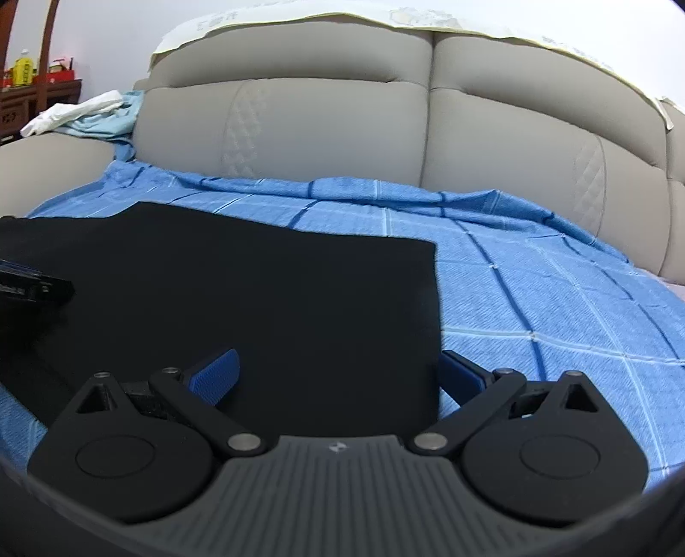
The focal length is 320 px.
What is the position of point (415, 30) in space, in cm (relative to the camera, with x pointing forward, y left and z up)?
(49.9, -15.6, 48.9)

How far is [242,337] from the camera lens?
15.1cm

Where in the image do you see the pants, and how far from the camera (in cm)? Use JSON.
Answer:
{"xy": [256, 291], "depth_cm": 18.3}

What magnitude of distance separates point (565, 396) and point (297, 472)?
73 millimetres

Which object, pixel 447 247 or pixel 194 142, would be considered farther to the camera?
pixel 194 142

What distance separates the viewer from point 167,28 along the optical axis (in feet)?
2.574

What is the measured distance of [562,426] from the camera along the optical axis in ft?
0.167

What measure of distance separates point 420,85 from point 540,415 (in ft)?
2.059

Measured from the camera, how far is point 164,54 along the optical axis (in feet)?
1.888

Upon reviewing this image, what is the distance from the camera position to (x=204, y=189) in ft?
1.724

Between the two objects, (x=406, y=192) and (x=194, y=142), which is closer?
(x=406, y=192)

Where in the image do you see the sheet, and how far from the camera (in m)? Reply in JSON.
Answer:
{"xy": [535, 300], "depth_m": 0.237}

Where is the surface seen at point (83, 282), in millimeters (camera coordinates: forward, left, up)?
(175, 183, -8)

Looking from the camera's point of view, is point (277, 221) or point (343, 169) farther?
point (343, 169)

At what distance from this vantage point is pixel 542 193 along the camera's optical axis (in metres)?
0.469

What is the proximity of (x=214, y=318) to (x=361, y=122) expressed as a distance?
1.560 feet

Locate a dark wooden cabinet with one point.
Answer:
[39,102]

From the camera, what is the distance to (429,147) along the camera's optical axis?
52.7cm

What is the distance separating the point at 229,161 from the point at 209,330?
49.2 centimetres

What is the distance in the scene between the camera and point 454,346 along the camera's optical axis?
0.191 meters
